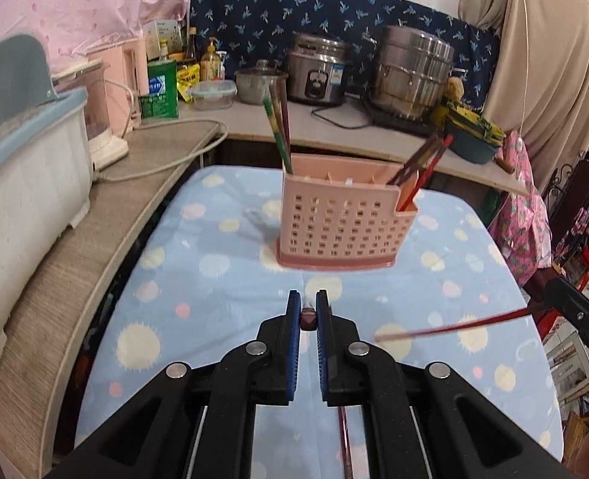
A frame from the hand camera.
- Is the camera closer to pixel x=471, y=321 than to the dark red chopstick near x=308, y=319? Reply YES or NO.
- NO.
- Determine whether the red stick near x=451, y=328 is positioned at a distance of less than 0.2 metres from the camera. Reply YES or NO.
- NO.
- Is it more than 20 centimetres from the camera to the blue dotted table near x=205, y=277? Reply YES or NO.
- YES.
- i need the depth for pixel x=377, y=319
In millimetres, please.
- 322 millimetres.
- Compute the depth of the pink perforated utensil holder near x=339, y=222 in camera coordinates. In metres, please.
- 0.319 metres.
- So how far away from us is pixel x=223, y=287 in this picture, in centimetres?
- 33.8 centimetres.
